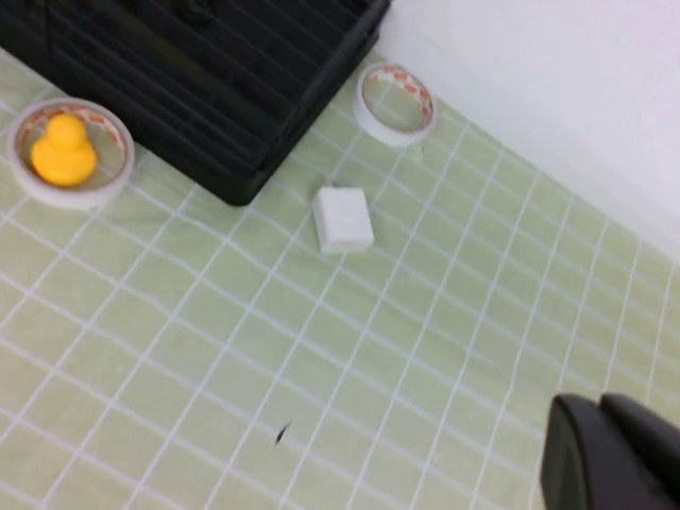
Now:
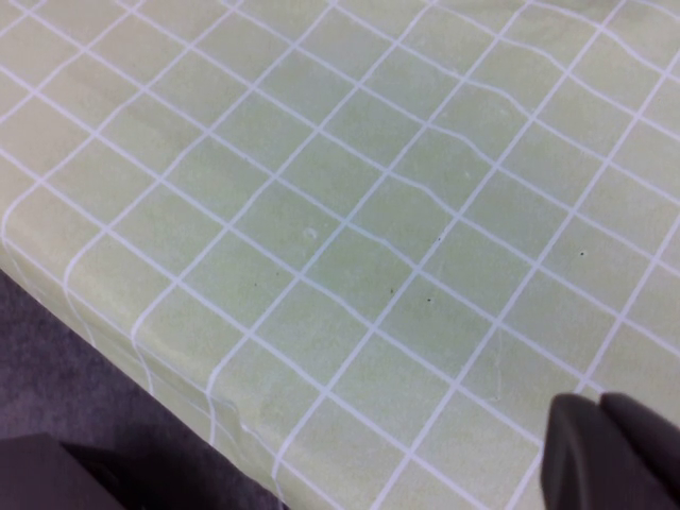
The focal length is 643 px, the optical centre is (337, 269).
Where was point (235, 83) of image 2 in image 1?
out of view
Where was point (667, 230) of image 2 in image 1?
[262, 399]
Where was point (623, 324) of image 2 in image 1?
[226, 477]
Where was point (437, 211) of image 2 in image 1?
[92, 404]
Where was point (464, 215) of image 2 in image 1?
[115, 404]
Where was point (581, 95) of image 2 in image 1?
[209, 294]
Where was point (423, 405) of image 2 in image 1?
out of view
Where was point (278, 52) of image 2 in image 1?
out of view
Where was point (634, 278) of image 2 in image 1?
[237, 440]
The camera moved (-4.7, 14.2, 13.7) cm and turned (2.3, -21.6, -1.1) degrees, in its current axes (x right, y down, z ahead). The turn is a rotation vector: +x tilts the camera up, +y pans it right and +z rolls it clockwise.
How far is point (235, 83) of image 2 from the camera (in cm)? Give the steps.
In image 1: out of view, so can't triangulate
Estimated depth: about 37.1 cm
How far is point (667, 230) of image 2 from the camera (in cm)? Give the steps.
In image 1: (262, 399)
Lens distortion: small
With the camera's turn undone = (262, 399) rotated by (-2.3, 21.6, 1.1) degrees = (506, 431)
Parallax in y = 431 - 230 = 201 px
Pixels from centre = 431 - 269 = 162 px
Depth = (focal length * move down - pixels from centre * move ahead) / parallax = (643 * 14.2 - 162 * 13.7) / 201 = (9130.6 - 2219.4) / 201 = 6911.2 / 201 = 34.4 cm
